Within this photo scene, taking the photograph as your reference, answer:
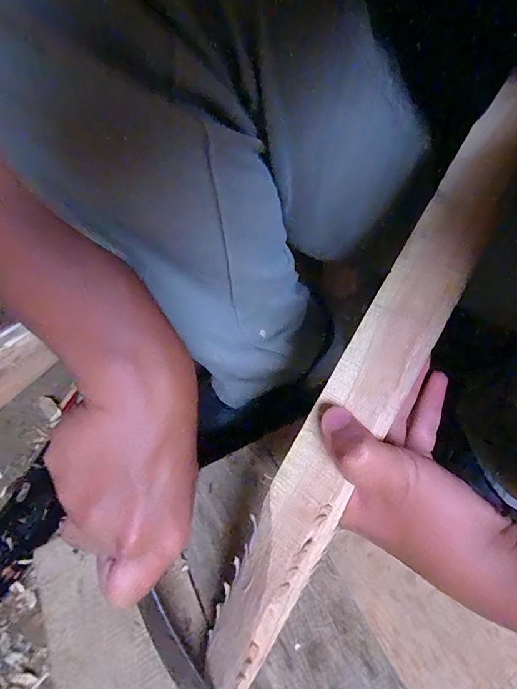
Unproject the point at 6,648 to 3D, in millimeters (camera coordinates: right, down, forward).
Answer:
(-212, 256, 341)

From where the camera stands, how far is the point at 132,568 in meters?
0.22

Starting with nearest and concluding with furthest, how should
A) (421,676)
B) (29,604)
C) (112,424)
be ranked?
(112,424)
(421,676)
(29,604)

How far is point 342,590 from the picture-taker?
0.27m

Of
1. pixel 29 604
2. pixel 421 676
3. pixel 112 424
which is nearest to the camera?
pixel 112 424

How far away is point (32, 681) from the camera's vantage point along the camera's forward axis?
325 mm

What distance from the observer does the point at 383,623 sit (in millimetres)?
254

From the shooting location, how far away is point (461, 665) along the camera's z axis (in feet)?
0.78

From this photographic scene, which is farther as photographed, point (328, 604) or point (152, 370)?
point (328, 604)

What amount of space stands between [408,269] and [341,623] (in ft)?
0.75

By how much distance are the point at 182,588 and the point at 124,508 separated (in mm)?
101

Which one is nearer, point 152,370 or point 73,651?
point 152,370

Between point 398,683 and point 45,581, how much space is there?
235 millimetres

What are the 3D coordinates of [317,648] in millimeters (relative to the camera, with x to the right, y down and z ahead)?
(38, 191, 245)

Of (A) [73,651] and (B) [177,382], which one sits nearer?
(B) [177,382]

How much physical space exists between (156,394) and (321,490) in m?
0.10

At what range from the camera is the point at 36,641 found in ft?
1.13

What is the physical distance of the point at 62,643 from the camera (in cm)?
24.7

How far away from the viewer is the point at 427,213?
0.694ft

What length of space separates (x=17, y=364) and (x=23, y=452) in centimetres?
10.7

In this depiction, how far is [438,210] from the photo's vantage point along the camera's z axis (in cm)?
21.0

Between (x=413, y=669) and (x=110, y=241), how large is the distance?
1.022ft

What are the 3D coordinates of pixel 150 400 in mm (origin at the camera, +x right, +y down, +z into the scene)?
(-54, 29, 203)
